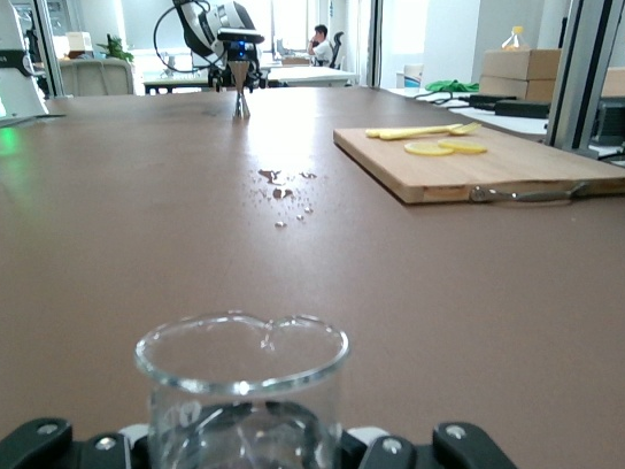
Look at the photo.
Operator: Who's closer to the camera, the spot at 360,233 or the spot at 498,436?
Robot: the spot at 498,436
Operator: In this photo, does the spot at 280,312 lie less than 100 mm from the point the shot was taken from? Answer yes or no.
Robot: no
Operator: Compare the depth of the spot at 415,348 and the spot at 222,261. Which is farther?
Robot: the spot at 222,261
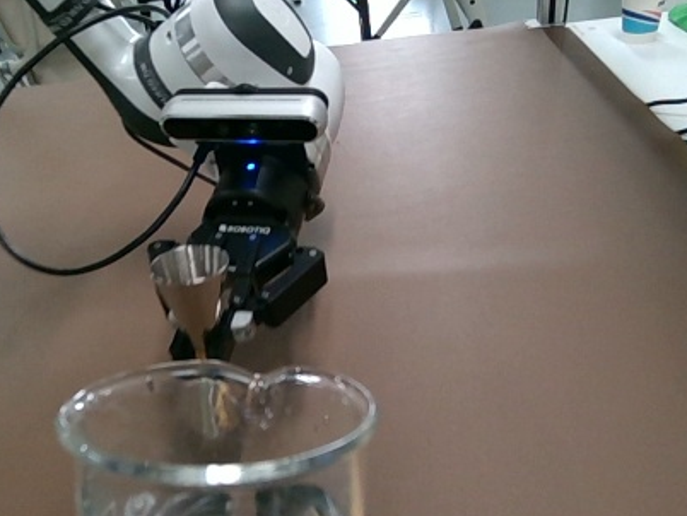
Operator: Who's closer to the camera, the spot at 465,74 or the spot at 199,86?
Robot: the spot at 199,86
Operator: In this photo, does the spot at 556,393 lie less than 700 mm from the point the shot was taken from? Answer yes or no.
Robot: yes
Operator: Compare the depth of the spot at 125,286 and the spot at 293,446. Which is farther?
Robot: the spot at 125,286
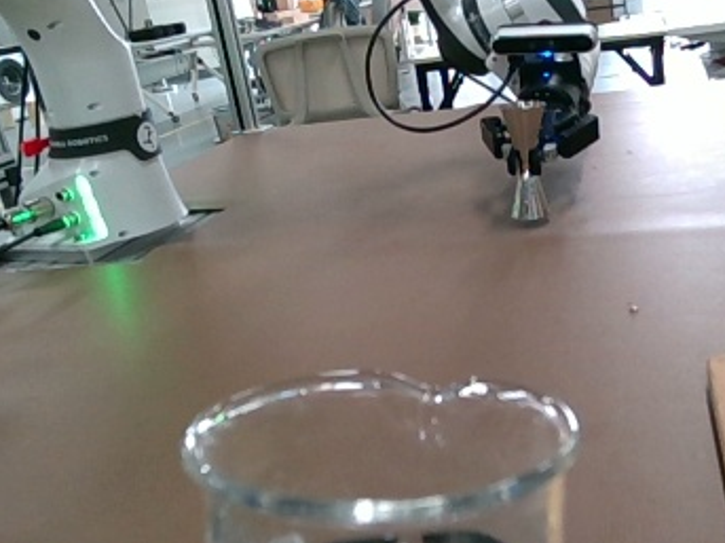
Operator: Who's closer to the camera, the jigger at 523,161 or the spot at 444,438?
Robot: the spot at 444,438
Operator: In this photo, does the spot at 108,478 lie less than 900 mm from the point the shot was taken from? Answer yes or no.
Robot: yes
Operator: Compare the depth of the spot at 671,379 and the spot at 121,115. Which is farther?
Robot: the spot at 121,115
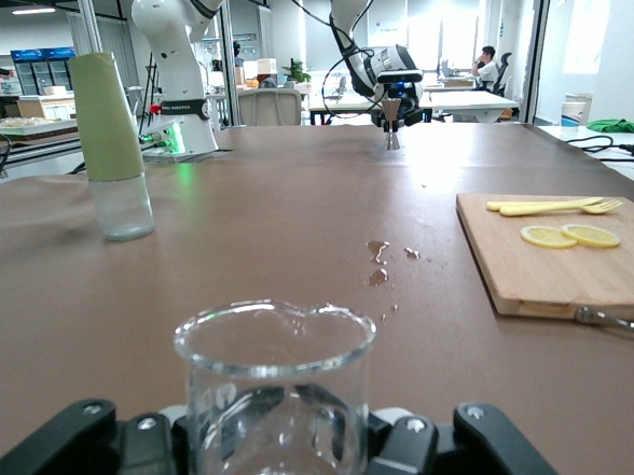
Operator: Who's closer to the camera, the spot at 511,148 or the spot at 401,343?
Robot: the spot at 401,343
Operator: In this photo, does the spot at 576,366 lie less than 600 mm from the point the shot was taken from? Answer yes or no.
Robot: yes
Operator: Compare the depth of the spot at 331,349 and the spot at 361,84. Which is farther?
Robot: the spot at 361,84
